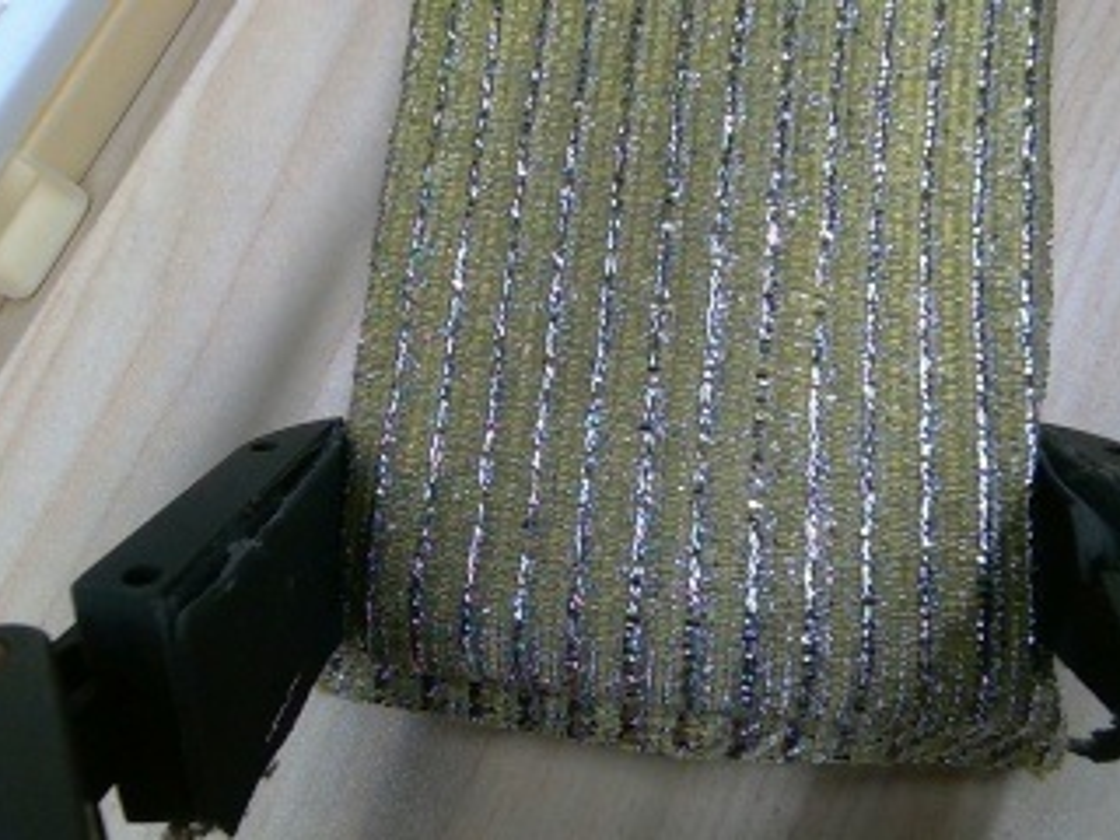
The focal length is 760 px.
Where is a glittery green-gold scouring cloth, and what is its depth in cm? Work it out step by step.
Location: (701, 344)
Opposite edges: (358, 383), (1041, 383)
Size in pixels = 1041 - 358 = 683 px
True size ≈ 7.8 cm
Distance from the camera = focal length · true size / size in pixels = 760 · 7.8 / 683 = 8.7 cm
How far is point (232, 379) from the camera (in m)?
0.110
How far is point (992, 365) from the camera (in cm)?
8.5
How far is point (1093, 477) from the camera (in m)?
0.075
